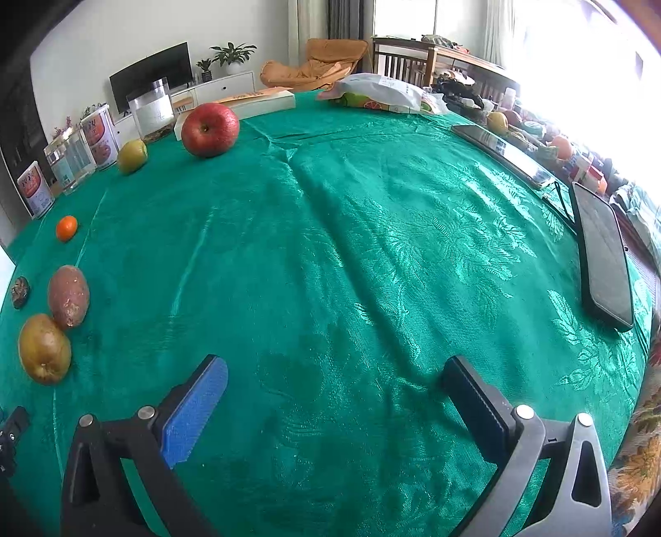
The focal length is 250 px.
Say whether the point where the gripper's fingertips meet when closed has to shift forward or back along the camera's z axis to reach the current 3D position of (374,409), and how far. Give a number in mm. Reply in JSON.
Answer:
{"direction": "back", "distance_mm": 28}

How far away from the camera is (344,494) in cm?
7.8

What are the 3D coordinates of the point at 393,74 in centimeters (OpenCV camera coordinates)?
(48.4, -171.0, 150.9)

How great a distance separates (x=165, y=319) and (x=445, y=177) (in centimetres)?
25.5

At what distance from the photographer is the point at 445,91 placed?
532mm

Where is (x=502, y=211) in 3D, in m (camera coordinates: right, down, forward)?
(0.151, -0.065, 0.186)

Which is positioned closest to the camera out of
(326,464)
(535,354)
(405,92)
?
(326,464)

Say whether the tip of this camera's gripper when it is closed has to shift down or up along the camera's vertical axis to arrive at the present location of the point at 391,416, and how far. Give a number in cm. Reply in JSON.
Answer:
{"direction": "down", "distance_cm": 2.1}

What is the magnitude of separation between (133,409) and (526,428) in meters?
0.173

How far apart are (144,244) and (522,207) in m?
0.344

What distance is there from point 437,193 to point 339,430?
0.627ft

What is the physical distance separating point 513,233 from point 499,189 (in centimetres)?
7.1

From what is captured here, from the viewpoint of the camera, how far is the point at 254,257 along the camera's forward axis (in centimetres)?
15.1

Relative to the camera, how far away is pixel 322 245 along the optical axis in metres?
0.157

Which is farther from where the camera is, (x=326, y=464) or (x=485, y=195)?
(x=485, y=195)

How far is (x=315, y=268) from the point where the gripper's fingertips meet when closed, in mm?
50

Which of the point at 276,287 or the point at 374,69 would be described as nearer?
the point at 276,287

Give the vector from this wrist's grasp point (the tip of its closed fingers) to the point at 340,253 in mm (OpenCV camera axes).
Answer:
(3, -55, 24)

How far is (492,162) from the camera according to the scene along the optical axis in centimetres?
24.8

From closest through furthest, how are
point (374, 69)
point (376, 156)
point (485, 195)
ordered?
point (485, 195) < point (376, 156) < point (374, 69)

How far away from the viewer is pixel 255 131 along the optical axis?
28.6 centimetres

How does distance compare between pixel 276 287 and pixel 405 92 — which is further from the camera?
pixel 405 92

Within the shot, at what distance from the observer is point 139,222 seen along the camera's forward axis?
0.180 m

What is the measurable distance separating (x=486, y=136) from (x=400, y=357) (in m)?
0.373

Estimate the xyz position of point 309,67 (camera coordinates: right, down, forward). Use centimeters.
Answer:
(-20.0, -171.9, 146.1)

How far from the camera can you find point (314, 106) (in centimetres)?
35.2

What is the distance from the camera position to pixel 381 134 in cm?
27.2
